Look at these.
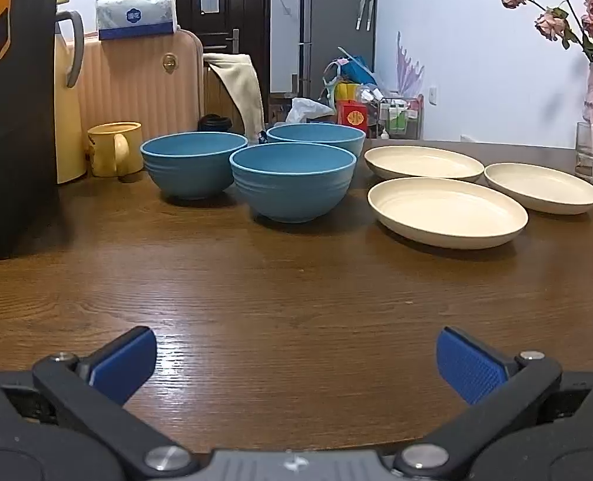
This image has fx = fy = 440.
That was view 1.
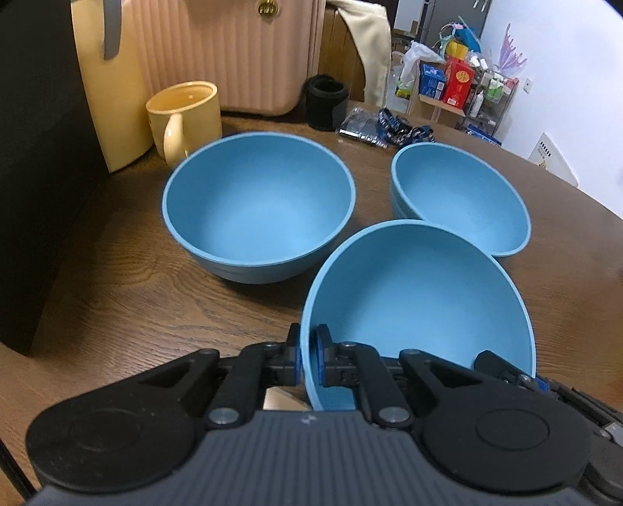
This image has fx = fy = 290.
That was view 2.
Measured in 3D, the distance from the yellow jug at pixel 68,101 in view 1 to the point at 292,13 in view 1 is 475.0 centimetres.
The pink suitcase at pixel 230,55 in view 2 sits 32.2 centimetres from the camera.
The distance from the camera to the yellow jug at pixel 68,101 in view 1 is 63.4 centimetres.
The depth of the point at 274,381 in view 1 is 28.8 centimetres.
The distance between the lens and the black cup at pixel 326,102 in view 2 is 36.5 centimetres.
